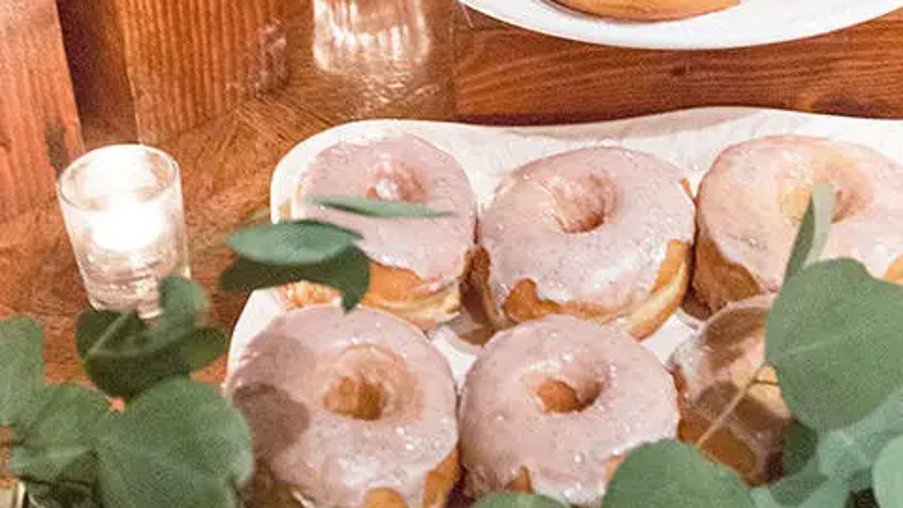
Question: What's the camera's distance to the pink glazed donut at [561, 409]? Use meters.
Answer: Approx. 1.127 meters

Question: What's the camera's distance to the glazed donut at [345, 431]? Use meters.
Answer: Approx. 1.085 meters

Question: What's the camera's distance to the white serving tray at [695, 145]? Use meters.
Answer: Approx. 1.305 meters

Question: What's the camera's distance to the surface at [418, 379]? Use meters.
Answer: Approx. 1.119 meters

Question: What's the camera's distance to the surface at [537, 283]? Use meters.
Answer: Approx. 1.176 meters

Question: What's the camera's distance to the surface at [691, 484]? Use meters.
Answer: Approx. 1.011 meters

